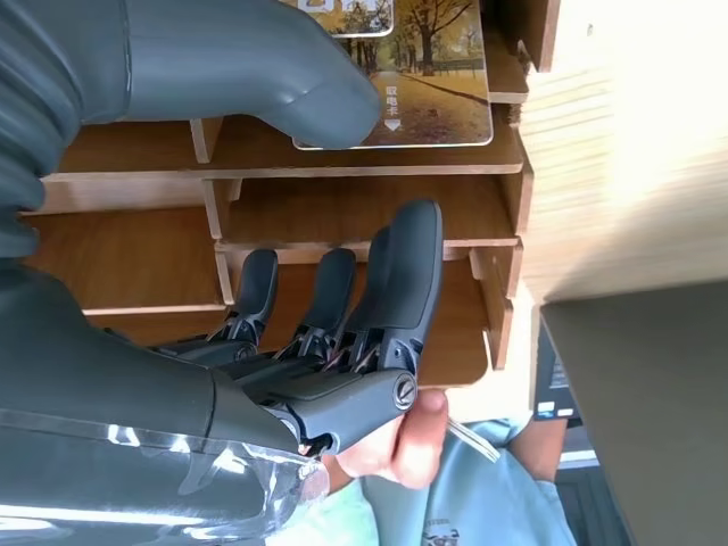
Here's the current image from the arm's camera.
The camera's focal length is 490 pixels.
Question: Is the spot at (594, 114) in front of the spot at (441, 499), as seen from the camera?
A: No
B: Yes
Answer: B

Question: Which is farther out, the spot at (626, 157) or the spot at (651, 498)?
A: the spot at (651, 498)
B: the spot at (626, 157)
Answer: B

Question: Depth estimate for the spot at (634, 438), please.
A: 259 millimetres
B: 47 millimetres
C: 147 millimetres
D: 83 millimetres
Answer: A

